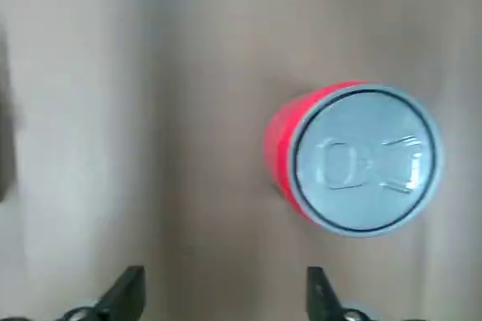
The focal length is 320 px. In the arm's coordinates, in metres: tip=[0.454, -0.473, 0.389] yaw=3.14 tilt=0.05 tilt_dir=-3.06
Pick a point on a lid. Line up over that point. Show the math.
Lid: at (364, 166)
Going straight down, the gripper lands at: (231, 172)
Offset right in the picture ≈ 0.144 m
Offset up in the picture ≈ 0.031 m
Picture right, in the arm's axes = (cos(yaw), sin(yaw)) = (cos(3.14), sin(3.14)) = (-1.000, 0.002)
Picture up, in the arm's axes = (-sin(yaw), cos(yaw)) = (-0.002, -1.000)
Move = offset right × picture right + offset up × picture up = 0.144 × (-1.000, 0.002) + 0.031 × (-0.002, -1.000) = (-0.144, -0.031) m
Target = tip + move = (0.454, -0.473) + (-0.144, -0.031) = (0.310, -0.504) m
Length of the move = √((-0.144)² + (-0.031)²) = 0.147 m
Lined up before moving (within 0.02 m)? 0.147 ≥ 0.02, so no
